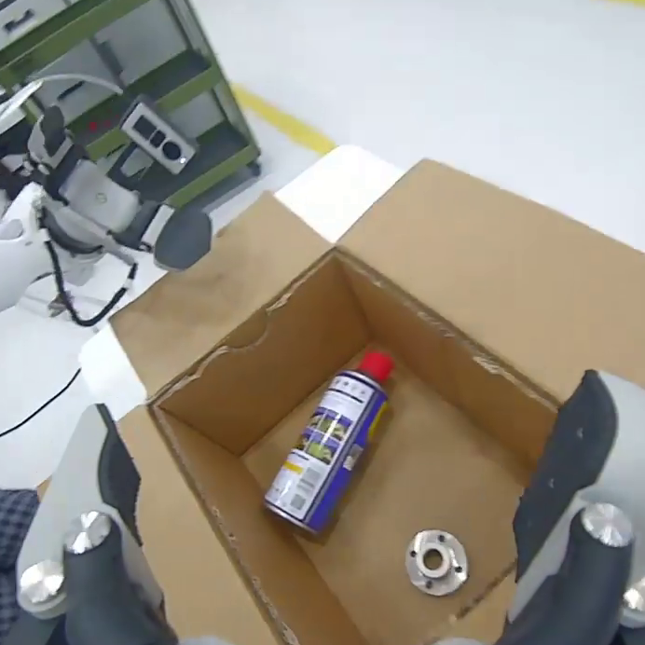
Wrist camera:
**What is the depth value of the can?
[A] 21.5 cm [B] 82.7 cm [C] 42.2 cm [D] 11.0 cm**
C

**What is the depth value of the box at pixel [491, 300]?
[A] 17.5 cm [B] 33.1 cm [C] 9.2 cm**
B

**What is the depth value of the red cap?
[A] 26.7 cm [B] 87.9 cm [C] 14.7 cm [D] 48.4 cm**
D

